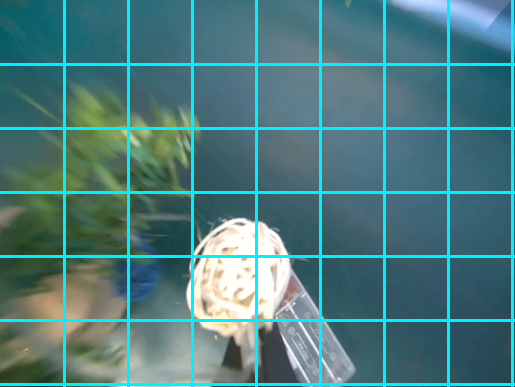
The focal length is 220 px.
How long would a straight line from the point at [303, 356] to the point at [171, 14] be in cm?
~37.7 cm

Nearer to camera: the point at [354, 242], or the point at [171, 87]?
the point at [354, 242]

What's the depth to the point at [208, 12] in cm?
~27.8 cm

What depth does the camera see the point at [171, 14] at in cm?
~27.5 cm

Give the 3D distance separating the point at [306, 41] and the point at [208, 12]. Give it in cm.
~13.3 cm

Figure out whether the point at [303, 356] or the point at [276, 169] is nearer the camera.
the point at [303, 356]

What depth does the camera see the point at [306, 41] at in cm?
~26.8 cm

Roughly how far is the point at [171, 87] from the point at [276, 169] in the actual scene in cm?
~15.0 cm

